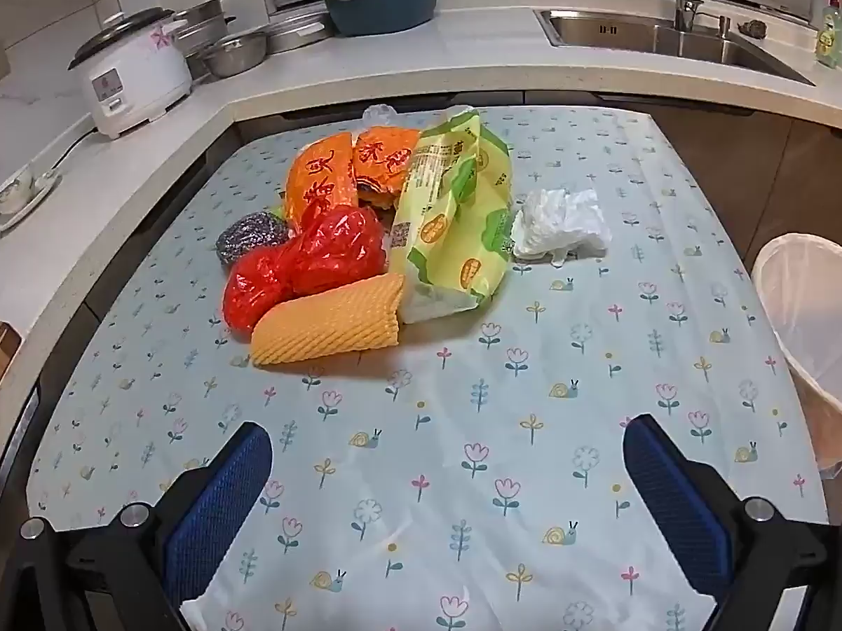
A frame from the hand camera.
1. Given a maximum jaw aperture of 13 centimetres, is the yellow-green plastic food bag located at (456,202) narrow enough to be grasped between the jaws?
yes
2. In the wrist camera's frame, what's the left/right, up/down and forward/back translation from the red plastic bag located at (338,246) to the yellow-green plastic food bag located at (456,202)?
right: 8.9 centimetres, then up: 2.6 centimetres, then back: 3.4 centimetres
3. vertically in the picture, does the orange cloth located at (346,319) go down or up to reach the yellow-green plastic food bag located at (456,202)?
up
